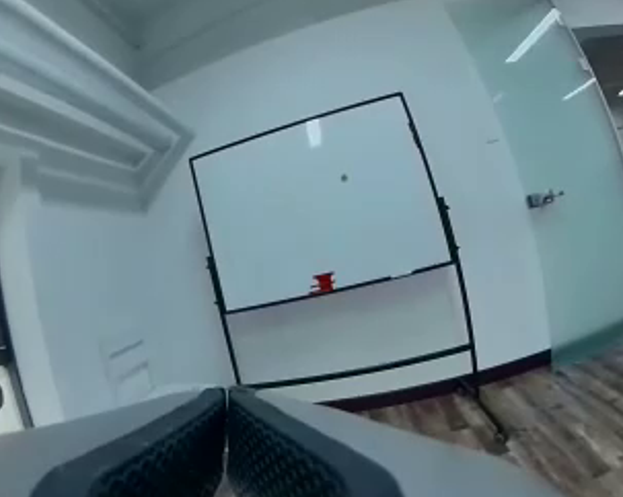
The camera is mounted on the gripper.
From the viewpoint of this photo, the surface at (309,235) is 160 centimetres away.
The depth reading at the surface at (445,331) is 187 centimetres.
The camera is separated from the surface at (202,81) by 198 centimetres.
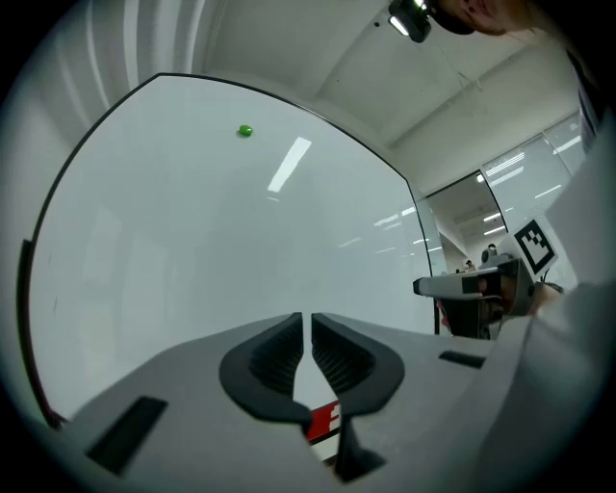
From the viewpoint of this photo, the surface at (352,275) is 29 centimetres away.
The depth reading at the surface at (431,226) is 151 centimetres.
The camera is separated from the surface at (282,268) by 22 centimetres.
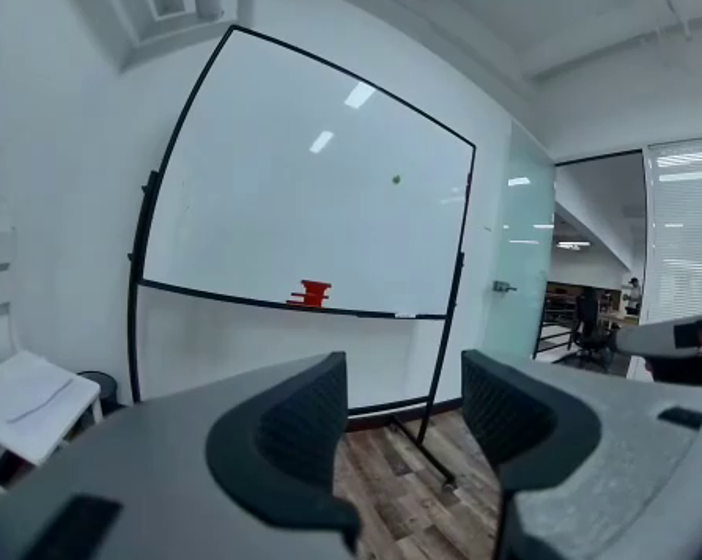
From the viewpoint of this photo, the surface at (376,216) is 87 centimetres away.
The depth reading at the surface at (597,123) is 120 centimetres.
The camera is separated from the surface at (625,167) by 123 centimetres.
